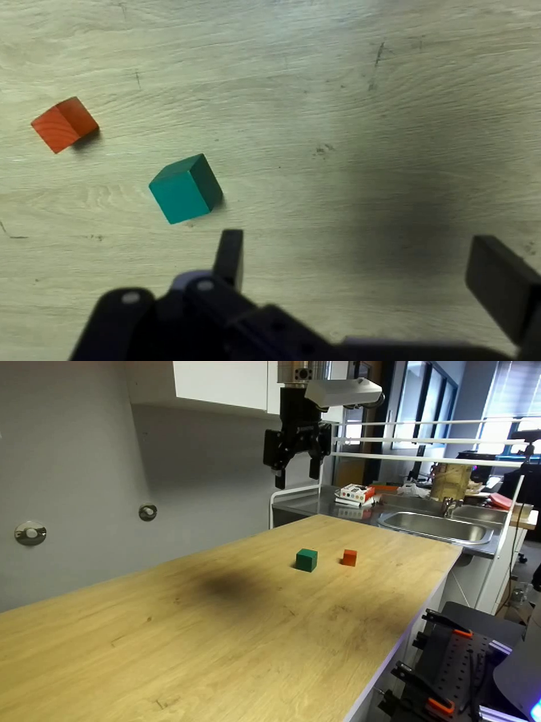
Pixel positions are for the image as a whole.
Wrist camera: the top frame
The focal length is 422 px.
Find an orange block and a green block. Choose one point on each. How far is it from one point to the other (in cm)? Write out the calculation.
Orange block: at (64, 125), depth ~ 42.1 cm
Green block: at (184, 188), depth ~ 42.1 cm
Gap in the image plane ~ 13.6 cm
Depth gap = 42.1 - 42.1 = 0.0 cm
Distance = sqrt(gap in the image plane**2 + depth gap**2) = sqrt(13.6**2 + 0.0**2) = 13.6 cm
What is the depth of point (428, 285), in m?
0.49
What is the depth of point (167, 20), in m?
0.39
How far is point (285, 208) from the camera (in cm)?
47.2
